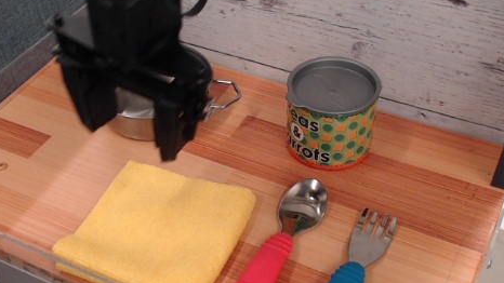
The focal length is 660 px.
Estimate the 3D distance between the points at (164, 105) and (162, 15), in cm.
4.7
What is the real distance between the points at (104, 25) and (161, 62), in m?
0.034
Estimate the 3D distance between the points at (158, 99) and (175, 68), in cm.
2.1
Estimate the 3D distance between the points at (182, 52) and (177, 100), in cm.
2.7
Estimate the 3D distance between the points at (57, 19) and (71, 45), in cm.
1.6
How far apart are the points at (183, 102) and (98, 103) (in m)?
0.072
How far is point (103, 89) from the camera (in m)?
0.394
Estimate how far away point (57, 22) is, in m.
0.366
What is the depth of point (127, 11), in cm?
31.8
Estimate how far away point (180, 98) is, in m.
0.345
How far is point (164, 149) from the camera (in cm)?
37.4
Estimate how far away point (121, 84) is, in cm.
36.8
